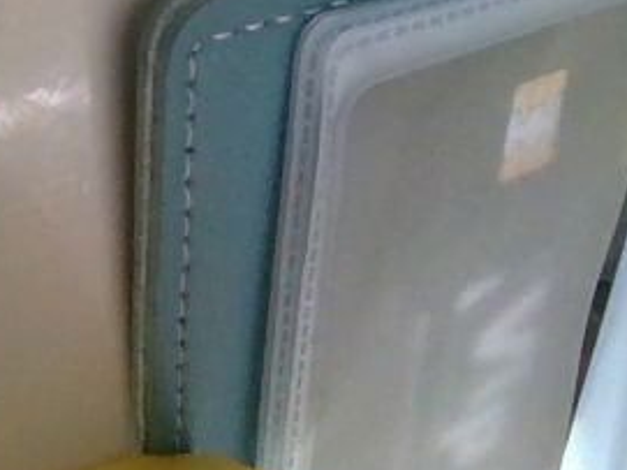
> Work out how far the spot at (269, 191) is from the camera's viewpoint. Use cm. Use a full sentence.
The camera is separated from the spot at (269, 191) by 7.9 cm.
> Need depth of the spot at (551, 336) from the camera. Use cm. Use a full sentence.
From where the picture was taken, the spot at (551, 336) is about 12.7 cm away.
> Estimate the extra distance from the camera to the spot at (429, 290) compared with the spot at (237, 109). Use cm. Use a full sentence.
Seen from the camera, the spot at (429, 290) lies further off than the spot at (237, 109) by about 2.7 cm.
> What distance separates the spot at (482, 306) from the camera? Use cm. Use a full sentence.
The distance between the lens and the spot at (482, 306) is 10.9 cm.
> Distance from the spot at (269, 191) to the spot at (482, 306)? Use cm. Use a full sentence.
The distance of the spot at (482, 306) from the spot at (269, 191) is about 3.9 cm.
> From this vantage point, how far off is the spot at (21, 1)? Use cm. Use a full sentence.
From the lens, the spot at (21, 1) is about 5.8 cm away.
